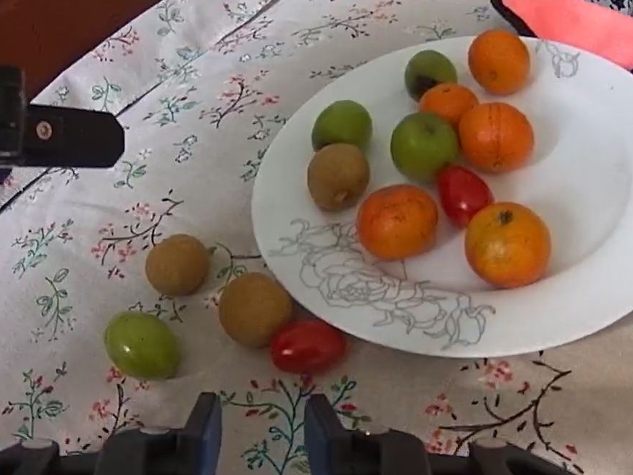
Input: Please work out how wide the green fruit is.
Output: 3.2 cm
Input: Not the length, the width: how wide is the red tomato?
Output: 2.8 cm
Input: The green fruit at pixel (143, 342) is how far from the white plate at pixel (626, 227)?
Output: 19.5 cm
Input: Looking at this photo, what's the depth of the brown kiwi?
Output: 22.4 cm
